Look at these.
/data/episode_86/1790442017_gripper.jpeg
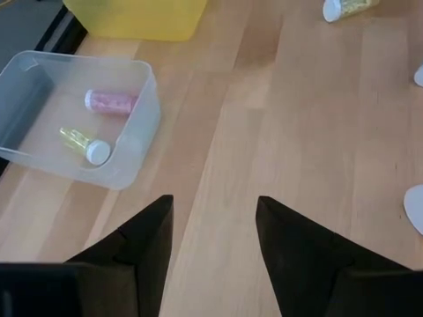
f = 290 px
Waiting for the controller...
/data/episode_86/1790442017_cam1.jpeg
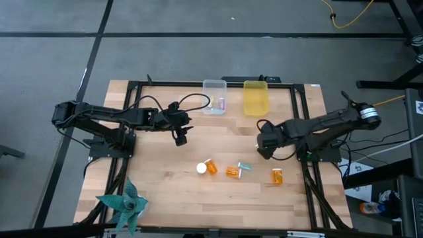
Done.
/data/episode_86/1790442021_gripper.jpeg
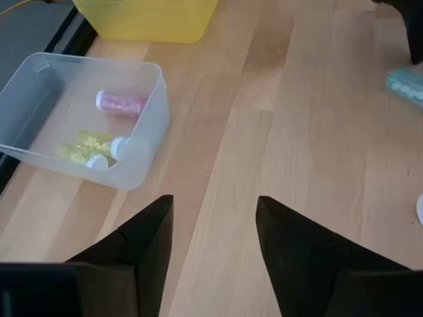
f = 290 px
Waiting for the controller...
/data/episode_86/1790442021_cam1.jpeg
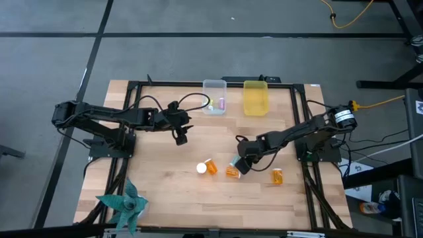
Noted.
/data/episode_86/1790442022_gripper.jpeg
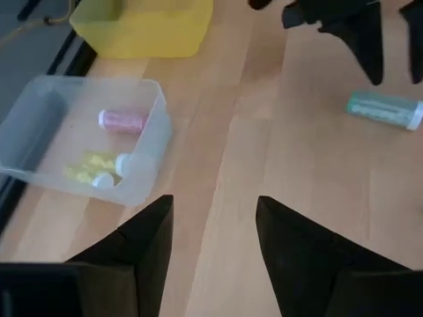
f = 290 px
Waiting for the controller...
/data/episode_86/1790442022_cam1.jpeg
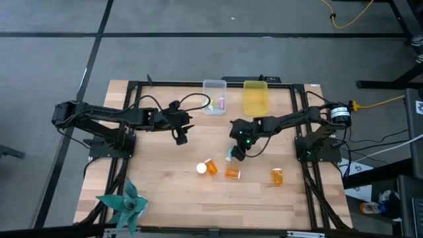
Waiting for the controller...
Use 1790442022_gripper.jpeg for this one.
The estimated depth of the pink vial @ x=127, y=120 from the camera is thirty-four centimetres.
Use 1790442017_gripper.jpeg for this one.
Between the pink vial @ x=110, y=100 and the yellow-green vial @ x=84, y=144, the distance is six centimetres.
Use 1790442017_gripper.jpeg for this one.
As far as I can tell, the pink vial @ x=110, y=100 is thirty-three centimetres from the camera.
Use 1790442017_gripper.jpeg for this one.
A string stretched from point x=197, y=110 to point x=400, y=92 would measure twenty-two centimetres.
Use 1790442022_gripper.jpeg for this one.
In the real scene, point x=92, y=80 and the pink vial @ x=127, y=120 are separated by six centimetres, point to point.
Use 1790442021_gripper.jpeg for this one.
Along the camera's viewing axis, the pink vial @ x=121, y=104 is thirty-four centimetres out.
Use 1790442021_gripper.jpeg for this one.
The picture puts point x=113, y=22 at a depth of thirty-nine centimetres.
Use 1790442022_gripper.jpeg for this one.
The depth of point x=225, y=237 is twenty-seven centimetres.
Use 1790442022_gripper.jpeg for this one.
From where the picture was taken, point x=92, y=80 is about thirty-two centimetres away.
